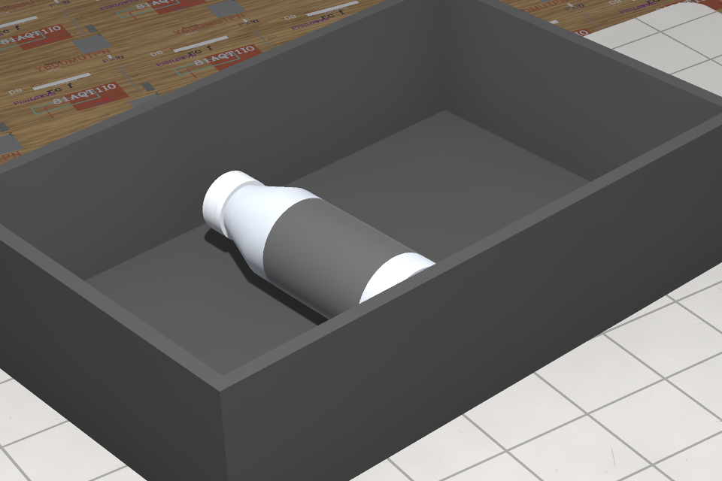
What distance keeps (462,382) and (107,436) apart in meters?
0.148

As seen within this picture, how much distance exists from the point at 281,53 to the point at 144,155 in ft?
0.283

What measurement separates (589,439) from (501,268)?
0.079 meters

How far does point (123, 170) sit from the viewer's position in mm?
954

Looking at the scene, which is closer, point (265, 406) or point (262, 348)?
point (265, 406)

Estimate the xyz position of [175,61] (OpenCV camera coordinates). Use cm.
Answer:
(-24.3, -23.5, 272.8)

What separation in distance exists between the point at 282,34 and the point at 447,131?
173.4 centimetres

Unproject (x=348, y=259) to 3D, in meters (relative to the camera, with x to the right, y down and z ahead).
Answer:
(-0.005, 0.008, 0.894)

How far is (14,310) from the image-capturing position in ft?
2.877

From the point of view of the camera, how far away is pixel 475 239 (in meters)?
0.980

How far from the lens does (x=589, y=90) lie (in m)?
0.995

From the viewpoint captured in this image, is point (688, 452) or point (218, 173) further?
point (218, 173)

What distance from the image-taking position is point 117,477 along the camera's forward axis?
0.845m

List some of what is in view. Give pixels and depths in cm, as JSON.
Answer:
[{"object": "bottle", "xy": [307, 243], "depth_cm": 90.9}]

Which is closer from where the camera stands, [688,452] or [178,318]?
[688,452]

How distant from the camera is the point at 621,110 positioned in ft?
3.224

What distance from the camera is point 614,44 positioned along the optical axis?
114.8 cm

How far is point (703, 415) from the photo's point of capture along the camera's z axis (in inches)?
34.00
